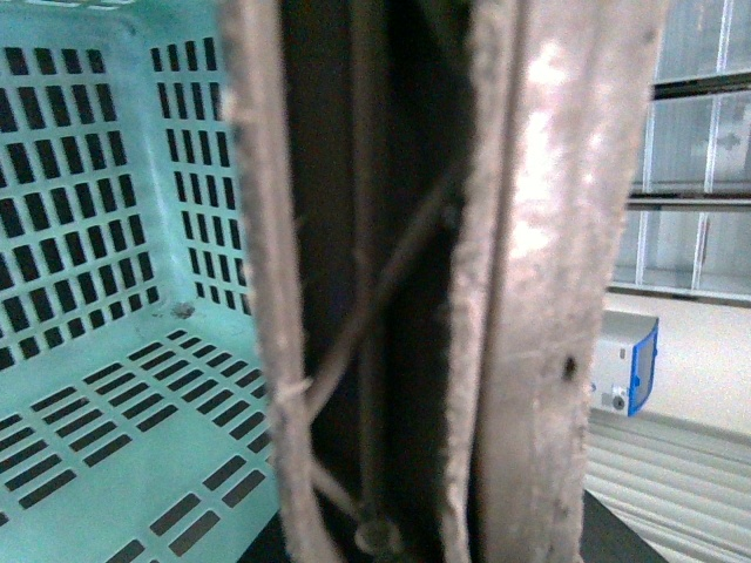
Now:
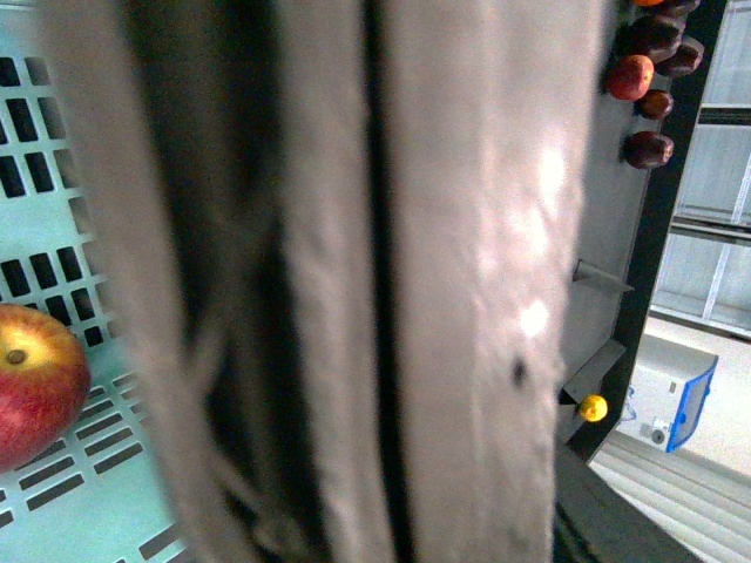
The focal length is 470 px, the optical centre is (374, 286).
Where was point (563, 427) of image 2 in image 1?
on the gripper
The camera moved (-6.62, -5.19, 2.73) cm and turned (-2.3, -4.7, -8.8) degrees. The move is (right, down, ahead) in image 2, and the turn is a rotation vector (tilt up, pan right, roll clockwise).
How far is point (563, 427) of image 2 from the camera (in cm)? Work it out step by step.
In image 1: it moves with the camera, so can't triangulate
Depth ≈ 7.9 cm
